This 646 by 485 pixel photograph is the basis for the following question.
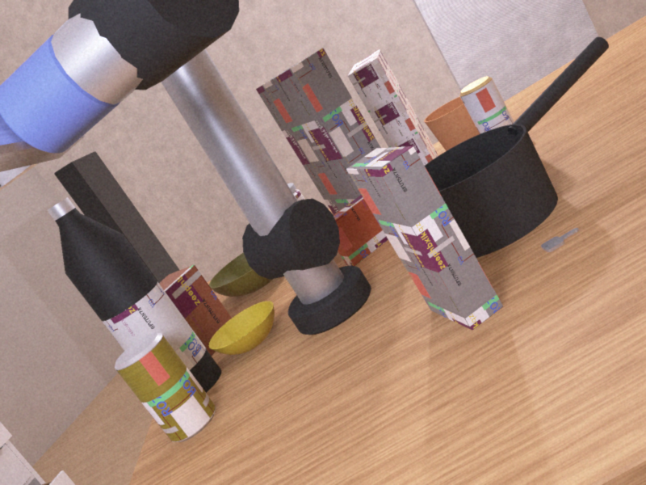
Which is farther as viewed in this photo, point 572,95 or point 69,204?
point 572,95

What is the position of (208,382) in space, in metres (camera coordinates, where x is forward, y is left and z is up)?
(0.877, 0.154, -0.189)

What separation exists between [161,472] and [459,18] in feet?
7.114

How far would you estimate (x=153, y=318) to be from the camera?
84.2 centimetres

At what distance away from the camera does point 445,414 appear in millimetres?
540

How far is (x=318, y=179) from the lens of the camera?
1146mm

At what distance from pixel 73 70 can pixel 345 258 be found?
59.2 cm

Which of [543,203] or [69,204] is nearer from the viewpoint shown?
[543,203]

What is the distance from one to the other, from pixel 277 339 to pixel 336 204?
33.4cm

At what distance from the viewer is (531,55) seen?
2518 mm

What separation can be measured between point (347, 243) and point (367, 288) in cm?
14.8

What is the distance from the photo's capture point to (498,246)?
757 millimetres

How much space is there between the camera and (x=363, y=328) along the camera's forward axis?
77.5cm

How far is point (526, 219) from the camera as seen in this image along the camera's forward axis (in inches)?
29.51

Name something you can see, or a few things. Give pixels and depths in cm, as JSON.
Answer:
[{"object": "box", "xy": [390, 106], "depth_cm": 112.0}, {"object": "bowl", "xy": [243, 327], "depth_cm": 98.0}, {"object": "can", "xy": [165, 387], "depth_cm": 75.3}, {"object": "pot", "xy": [513, 179], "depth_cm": 73.7}]

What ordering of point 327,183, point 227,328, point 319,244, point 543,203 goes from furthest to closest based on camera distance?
point 327,183 → point 227,328 → point 319,244 → point 543,203

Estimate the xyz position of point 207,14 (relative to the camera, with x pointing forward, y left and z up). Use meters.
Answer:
(0.447, 0.079, 0.157)

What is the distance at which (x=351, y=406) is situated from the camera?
2.082 ft
